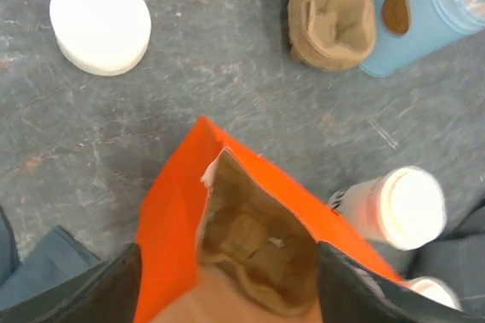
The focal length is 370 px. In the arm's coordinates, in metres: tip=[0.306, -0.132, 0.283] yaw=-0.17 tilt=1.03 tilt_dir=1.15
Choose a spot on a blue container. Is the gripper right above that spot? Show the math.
Blue container: pixel (444, 22)
Where the gripper would land: (134, 245)
Offset right in the image ≈ 0.317 m
Offset up in the image ≈ 0.249 m
Image right, in the arm's axes = (cos(yaw), sin(yaw)) = (cos(-0.17), sin(-0.17)) = (0.986, -0.169)
Image up, in the arm's axes = (-sin(yaw), cos(yaw)) = (0.169, 0.986)
Move = offset right × image right + offset up × image up = 0.317 × (0.986, -0.169) + 0.249 × (0.169, 0.986) = (0.355, 0.192) m
Goal = tip + move = (0.306, -0.132) + (0.355, 0.192) = (0.661, 0.060) m
Distance to move = √(0.355² + 0.192²) = 0.404 m
Lined up (within 0.02 m)? 0.404 ≥ 0.02, so no
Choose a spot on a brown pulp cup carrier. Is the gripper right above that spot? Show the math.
Brown pulp cup carrier: pixel (332, 24)
Where the gripper would land: (134, 245)
Offset right in the image ≈ 0.238 m
Offset up in the image ≈ 0.284 m
Image right, in the arm's axes = (cos(yaw), sin(yaw)) = (cos(-0.17), sin(-0.17)) = (0.986, -0.169)
Image up, in the arm's axes = (-sin(yaw), cos(yaw)) = (0.169, 0.986)
Move = offset right × image right + offset up × image up = 0.238 × (0.986, -0.169) + 0.284 × (0.169, 0.986) = (0.283, 0.240) m
Goal = tip + move = (0.306, -0.132) + (0.283, 0.240) = (0.589, 0.108) m
Distance to move = √(0.283² + 0.240²) = 0.371 m
Lined up (within 0.02 m)? 0.371 ≥ 0.02, so no
